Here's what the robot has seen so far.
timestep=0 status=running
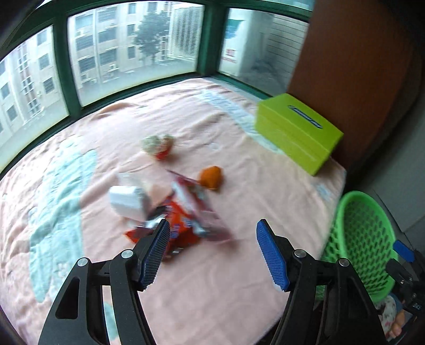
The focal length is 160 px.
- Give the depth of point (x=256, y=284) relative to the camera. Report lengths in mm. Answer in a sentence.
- I'd say 197 millimetres.
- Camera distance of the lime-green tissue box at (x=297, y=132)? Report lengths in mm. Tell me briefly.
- 318 millimetres or so.
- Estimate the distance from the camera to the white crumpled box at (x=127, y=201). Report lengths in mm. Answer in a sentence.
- I'd say 197 millimetres.
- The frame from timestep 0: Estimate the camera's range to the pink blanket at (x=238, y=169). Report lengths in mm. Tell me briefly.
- Around 330 millimetres.
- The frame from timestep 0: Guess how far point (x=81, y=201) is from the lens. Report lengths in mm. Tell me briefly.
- Depth: 238 millimetres.
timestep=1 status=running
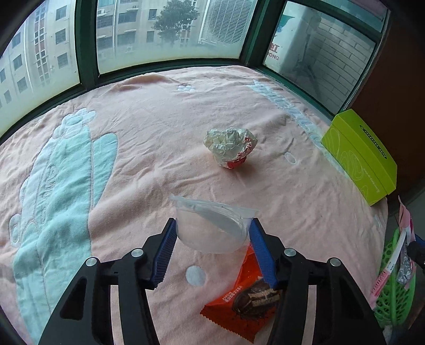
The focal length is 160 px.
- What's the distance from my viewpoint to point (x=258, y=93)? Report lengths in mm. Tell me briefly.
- Estimated at 389 millimetres.
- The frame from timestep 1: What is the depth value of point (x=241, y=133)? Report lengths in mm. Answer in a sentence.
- That's 198 millimetres.
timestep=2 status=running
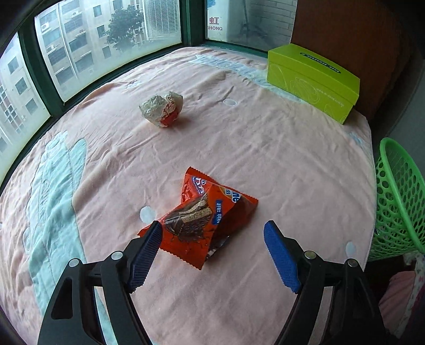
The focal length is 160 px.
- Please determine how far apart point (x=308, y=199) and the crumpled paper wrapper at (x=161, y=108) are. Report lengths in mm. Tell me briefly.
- roughly 225 millimetres
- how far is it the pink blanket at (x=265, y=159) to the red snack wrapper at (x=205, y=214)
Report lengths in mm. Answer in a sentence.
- I get 117 millimetres.
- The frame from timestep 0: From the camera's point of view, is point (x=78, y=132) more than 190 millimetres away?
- yes
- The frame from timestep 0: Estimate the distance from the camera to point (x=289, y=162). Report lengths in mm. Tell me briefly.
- About 362 millimetres from the camera.
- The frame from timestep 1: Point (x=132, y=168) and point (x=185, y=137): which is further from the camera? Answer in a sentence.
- It would be point (x=185, y=137).
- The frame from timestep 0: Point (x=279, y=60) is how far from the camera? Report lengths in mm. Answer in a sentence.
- Its depth is about 850 millimetres.
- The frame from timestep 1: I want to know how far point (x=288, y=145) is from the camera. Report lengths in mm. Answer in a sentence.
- The depth is 277 millimetres.
